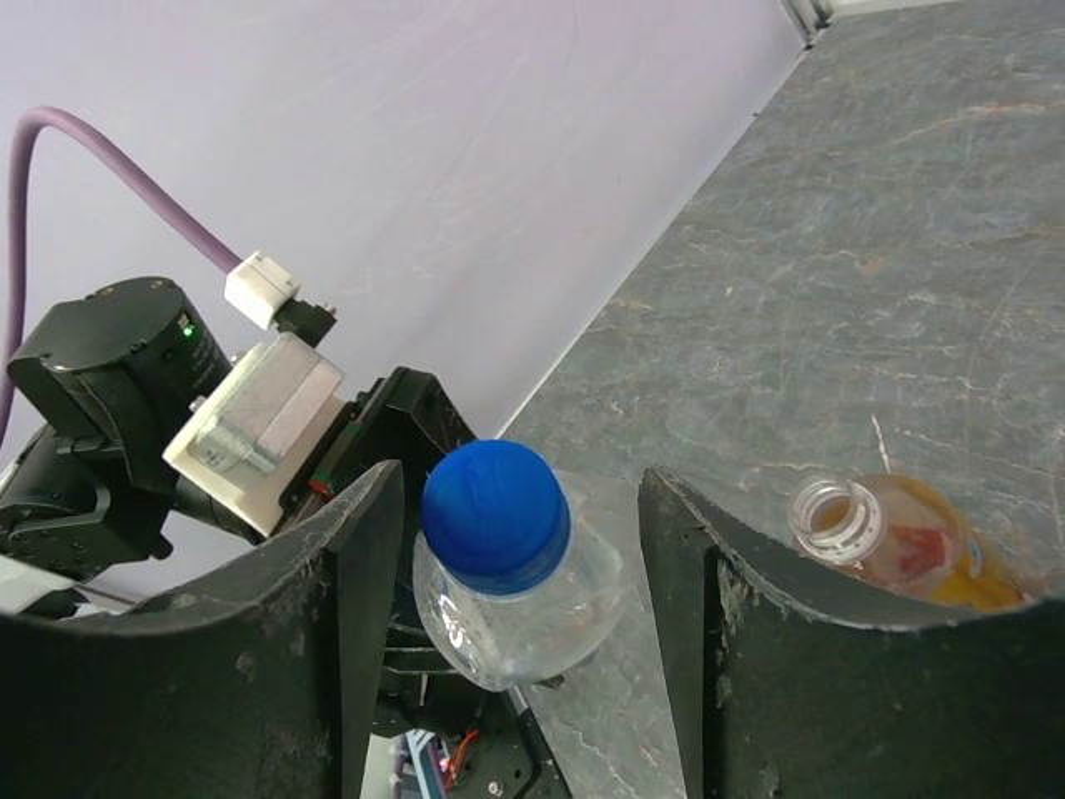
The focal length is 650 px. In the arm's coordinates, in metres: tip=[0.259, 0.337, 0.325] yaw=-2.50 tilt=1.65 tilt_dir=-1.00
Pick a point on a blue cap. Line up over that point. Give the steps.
Blue cap: at (493, 500)
Spot straight below the gripper: (960, 773)
Offset right in the image ≈ 0.004 m
Offset up in the image ≈ -0.014 m (measured in the arm's xy plane; from this camera angle, the point appears above the landing spot)
Image right, in the arm's axes = (cos(yaw), sin(yaw)) = (cos(-2.50), sin(-2.50)) = (-0.801, -0.598)
Image up, in the arm's axes = (-sin(yaw), cos(yaw)) = (0.598, -0.801)
Move = offset right × image right + offset up × image up = 0.004 × (-0.801, -0.598) + (-0.014) × (0.598, -0.801) = (-0.012, 0.009) m
Target = tip + move = (0.259, 0.337) + (-0.012, 0.009) = (0.247, 0.346) m
Distance to move = √((-0.012)² + 0.009²) = 0.015 m
Lined up already (within 0.02 m)? 0.015 < 0.02, so yes
